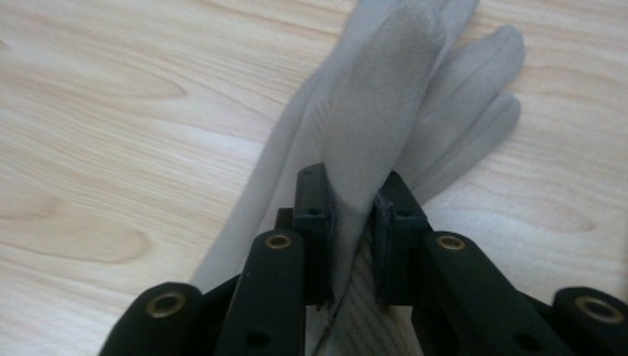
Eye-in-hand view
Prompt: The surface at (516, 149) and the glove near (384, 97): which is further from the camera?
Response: the surface at (516, 149)

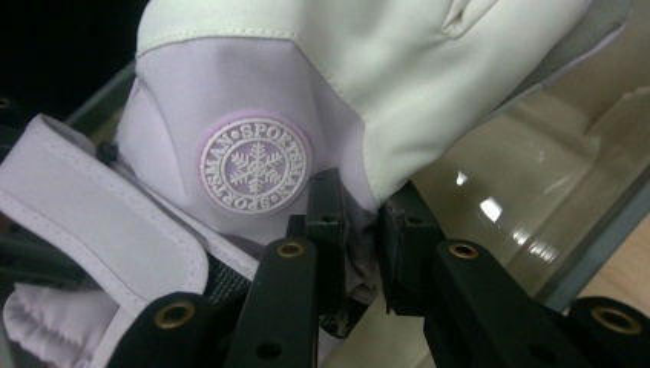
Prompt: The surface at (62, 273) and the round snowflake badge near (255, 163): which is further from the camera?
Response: the surface at (62, 273)

